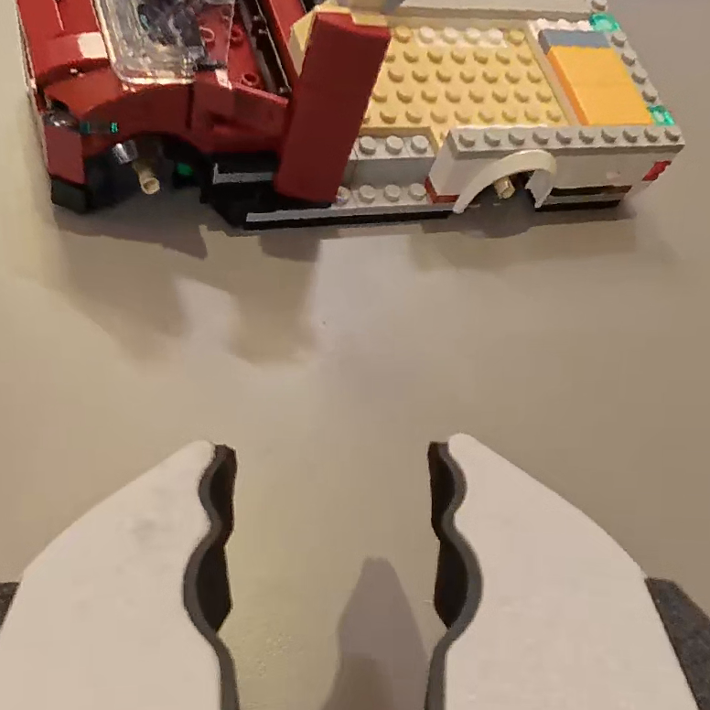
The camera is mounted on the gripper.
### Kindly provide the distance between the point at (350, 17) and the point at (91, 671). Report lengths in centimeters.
14.9 centimeters

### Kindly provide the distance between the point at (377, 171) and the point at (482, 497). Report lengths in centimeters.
13.5 centimeters

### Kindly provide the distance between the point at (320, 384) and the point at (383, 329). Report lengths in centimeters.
2.7 centimeters

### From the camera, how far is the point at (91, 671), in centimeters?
7.4 centimeters

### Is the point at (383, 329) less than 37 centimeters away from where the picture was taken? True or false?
true

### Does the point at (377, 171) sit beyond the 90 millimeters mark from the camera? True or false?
true

